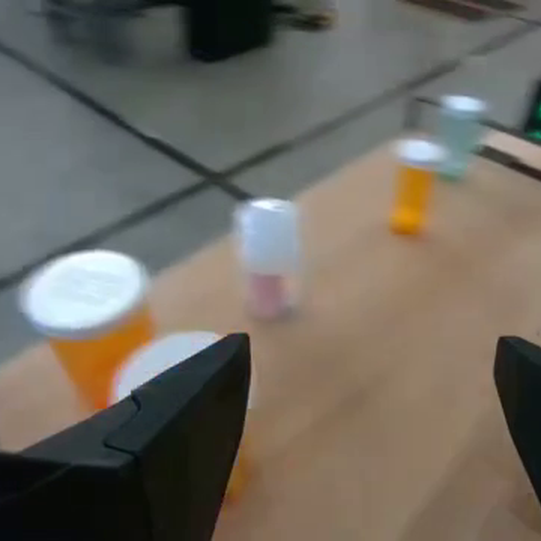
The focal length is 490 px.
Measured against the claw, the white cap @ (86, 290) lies left.
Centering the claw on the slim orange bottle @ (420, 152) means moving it 4.0 cm right and 2.3 cm up.
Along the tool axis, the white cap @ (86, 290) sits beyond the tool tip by 8.4 cm.
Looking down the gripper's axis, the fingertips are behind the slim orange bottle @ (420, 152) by 21.6 cm.
